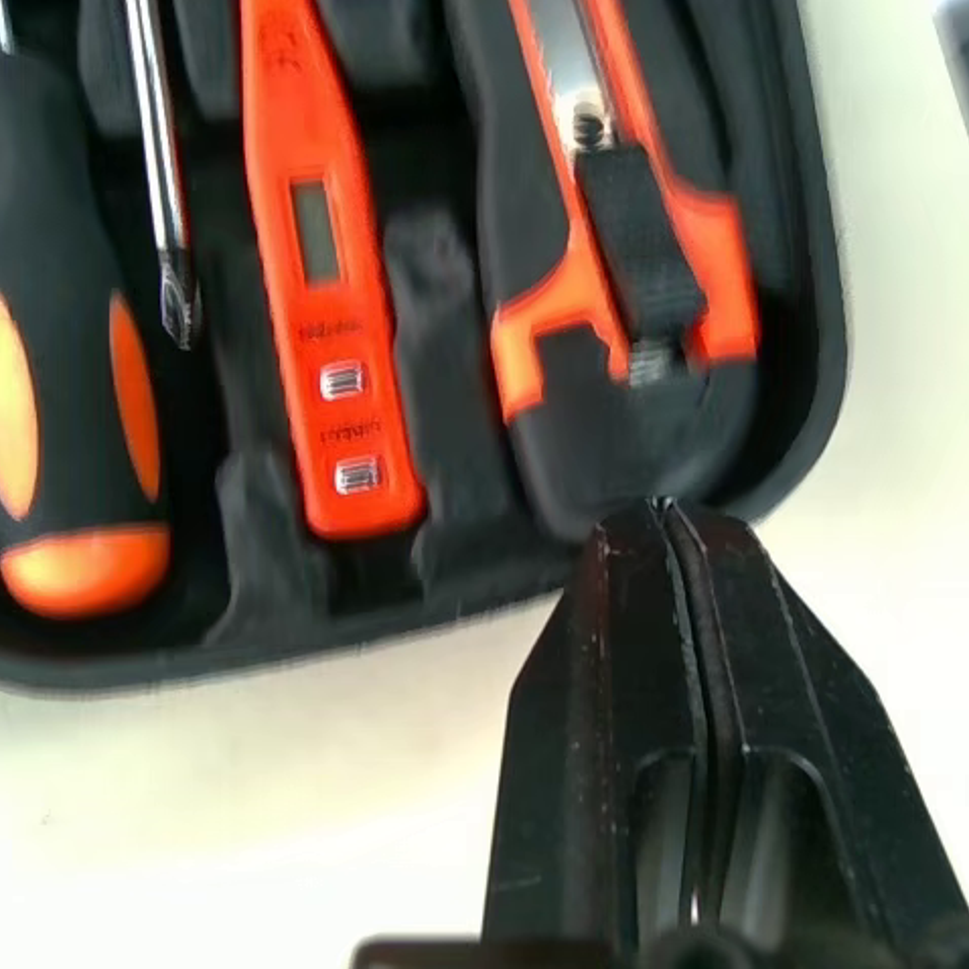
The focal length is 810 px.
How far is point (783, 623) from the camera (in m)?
0.071
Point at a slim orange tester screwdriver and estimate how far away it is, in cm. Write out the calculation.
Location: (305, 163)
Opposite edges: (265, 273), (379, 253)
Apparent span = √((379 − 265)² + (273 − 253)²) = 116 px
Actual span ≈ 1.7 cm
Distance = focal length × actual span ÷ apparent span = 810 × 1.7 ÷ 116 = 11.9 cm
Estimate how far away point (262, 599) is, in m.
0.113
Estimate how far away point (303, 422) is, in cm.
11.6
